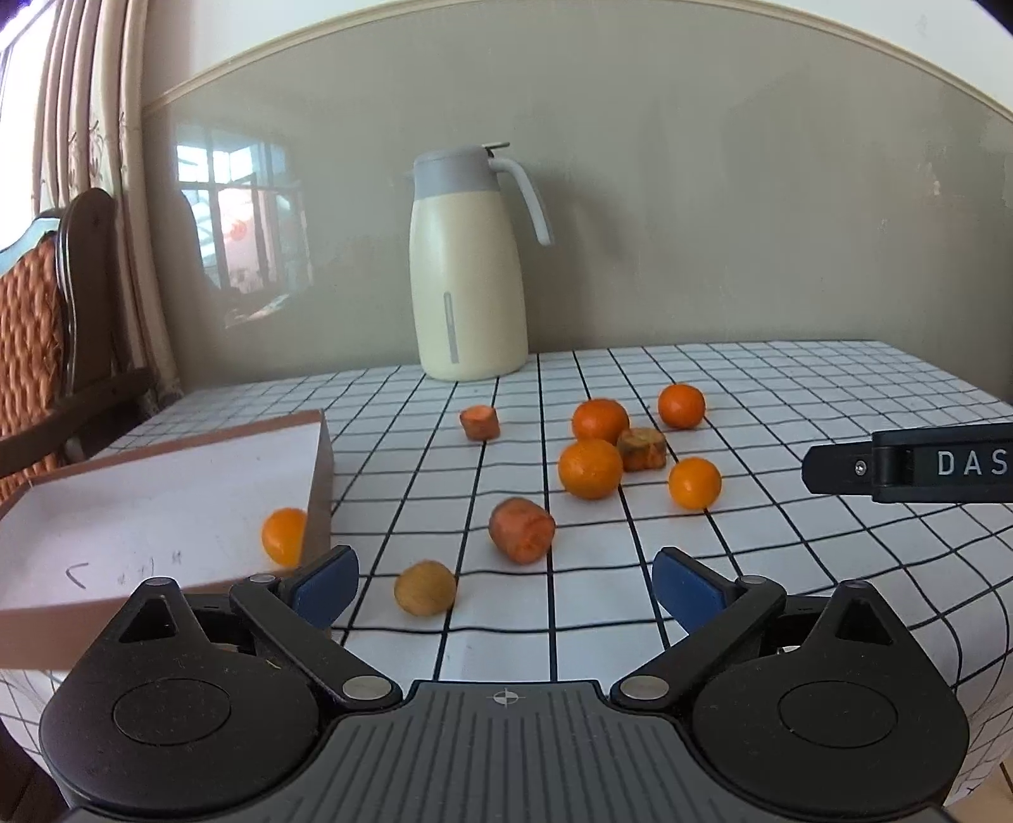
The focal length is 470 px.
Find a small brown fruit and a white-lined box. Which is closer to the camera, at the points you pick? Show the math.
Small brown fruit: pixel (425, 587), depth ≈ 19.8 cm
White-lined box: pixel (157, 500), depth ≈ 31.8 cm
Compare the depths: 19.8 < 31.8
Closer: small brown fruit
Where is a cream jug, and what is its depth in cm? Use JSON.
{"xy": [468, 273], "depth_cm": 49.1}
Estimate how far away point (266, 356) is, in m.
0.682
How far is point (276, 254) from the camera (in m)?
0.621
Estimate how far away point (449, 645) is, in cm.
18.9
